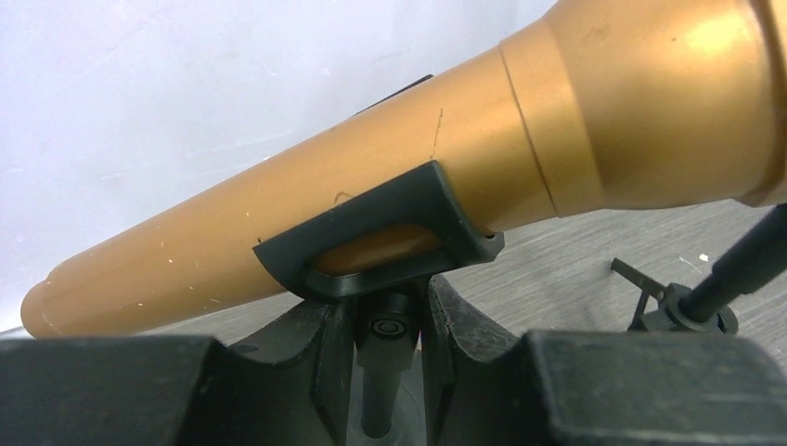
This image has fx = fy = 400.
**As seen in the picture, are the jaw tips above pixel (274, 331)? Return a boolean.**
true

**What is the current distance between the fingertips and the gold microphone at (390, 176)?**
81 mm

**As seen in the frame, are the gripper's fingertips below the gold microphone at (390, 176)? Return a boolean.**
true

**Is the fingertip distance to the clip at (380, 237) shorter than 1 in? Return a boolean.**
false

